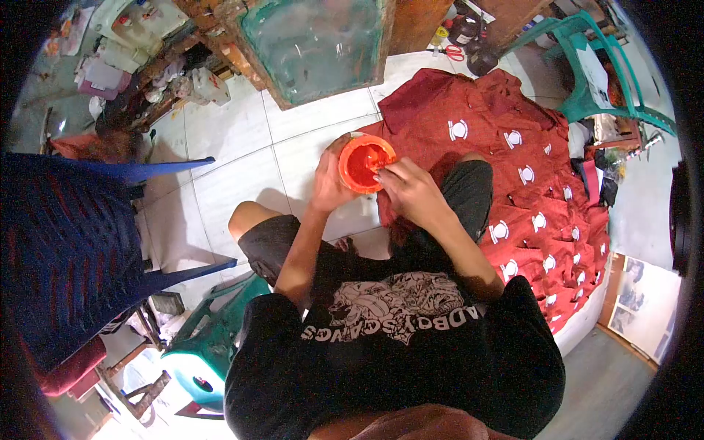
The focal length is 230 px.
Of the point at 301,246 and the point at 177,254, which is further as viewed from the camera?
the point at 177,254

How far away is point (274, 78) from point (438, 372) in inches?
33.66

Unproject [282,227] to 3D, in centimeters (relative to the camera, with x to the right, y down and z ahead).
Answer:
(-14.5, 2.2, 51.8)

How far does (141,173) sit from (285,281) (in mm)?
1012

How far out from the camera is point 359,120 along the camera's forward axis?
0.743 meters

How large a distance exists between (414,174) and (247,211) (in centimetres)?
37.5

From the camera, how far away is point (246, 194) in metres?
0.779

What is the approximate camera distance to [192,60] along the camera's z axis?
0.535 metres

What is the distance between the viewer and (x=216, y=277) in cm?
81.6

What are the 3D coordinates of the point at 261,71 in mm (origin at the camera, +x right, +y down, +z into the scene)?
(-229, -407, 497)

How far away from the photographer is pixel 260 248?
1.600ft

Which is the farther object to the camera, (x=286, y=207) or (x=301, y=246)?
(x=286, y=207)

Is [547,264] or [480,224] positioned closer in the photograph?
[480,224]

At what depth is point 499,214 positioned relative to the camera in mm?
650

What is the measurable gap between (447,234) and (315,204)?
257mm

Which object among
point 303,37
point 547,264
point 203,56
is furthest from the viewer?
point 547,264

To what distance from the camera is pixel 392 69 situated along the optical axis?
718 mm

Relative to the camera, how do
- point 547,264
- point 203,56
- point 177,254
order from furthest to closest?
point 177,254 > point 547,264 > point 203,56

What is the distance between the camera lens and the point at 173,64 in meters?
0.516

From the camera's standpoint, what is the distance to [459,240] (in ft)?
1.131

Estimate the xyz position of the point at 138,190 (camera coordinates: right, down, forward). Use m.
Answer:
(-1.027, -0.141, 0.770)

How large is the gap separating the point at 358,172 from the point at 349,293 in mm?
233

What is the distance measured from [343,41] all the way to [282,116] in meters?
0.368
